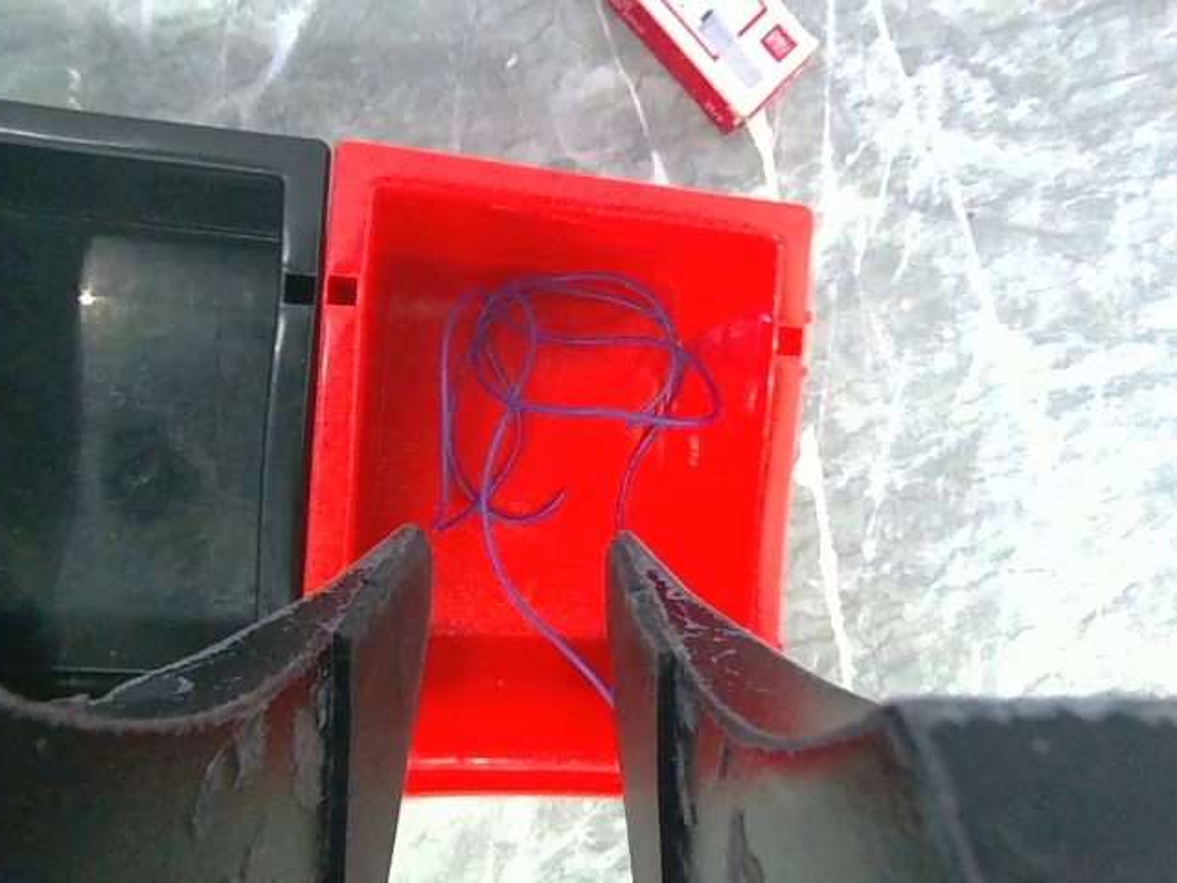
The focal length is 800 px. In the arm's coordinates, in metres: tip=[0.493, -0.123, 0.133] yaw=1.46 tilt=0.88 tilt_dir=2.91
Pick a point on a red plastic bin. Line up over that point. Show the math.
Red plastic bin: pixel (451, 225)
Spot straight below the gripper: (481, 492)
Error right in the image ≈ -0.012 m
Error up in the image ≈ 0.074 m
Image right, in the arm's axes = (cos(yaw), sin(yaw)) = (cos(1.46), sin(1.46)) = (0.111, 0.994)
Image up, in the arm's axes = (-sin(yaw), cos(yaw)) = (-0.994, 0.111)
Move = error right × image right + error up × image up = -0.012 × (0.111, 0.994) + 0.074 × (-0.994, 0.111) = (-0.075, -0.004) m
Goal = tip + move = (0.493, -0.123) + (-0.075, -0.004) = (0.418, -0.127) m
Distance to move = √((-0.075)² + (-0.004)²) = 0.075 m
Already lined up (within 0.02 m)? 0.075 ≥ 0.02, so no
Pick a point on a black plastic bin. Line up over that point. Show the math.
Black plastic bin: pixel (45, 286)
Spot straight below the gripper: (481, 492)
Error right in the image ≈ -0.137 m
Error up in the image ≈ 0.064 m
Image right, in the arm's axes = (cos(yaw), sin(yaw)) = (cos(1.46), sin(1.46)) = (0.111, 0.994)
Image up, in the arm's axes = (-sin(yaw), cos(yaw)) = (-0.994, 0.111)
Move = error right × image right + error up × image up = -0.137 × (0.111, 0.994) + 0.064 × (-0.994, 0.111) = (-0.079, -0.129) m
Goal = tip + move = (0.493, -0.123) + (-0.079, -0.129) = (0.414, -0.252) m
Distance to move = √((-0.079)² + (-0.129)²) = 0.151 m
Already lined up (within 0.02 m)? 0.151 ≥ 0.02, so no
